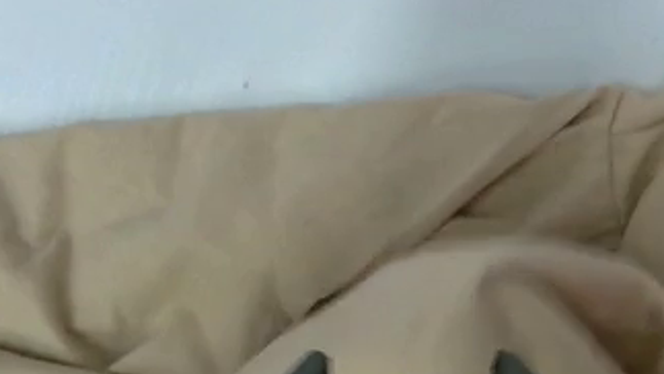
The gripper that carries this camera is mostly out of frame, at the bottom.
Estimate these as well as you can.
Give the distance from the end effector fingertips to the tan cloth seen at 15,323.
a. 24.1 centimetres
b. 8.5 centimetres
c. 14.3 centimetres
a.

